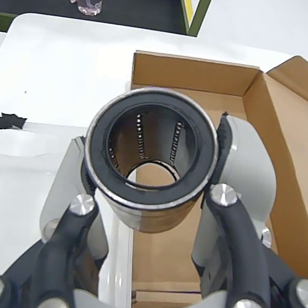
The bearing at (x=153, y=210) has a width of 5 cm.
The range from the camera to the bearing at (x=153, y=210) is 10 cm.
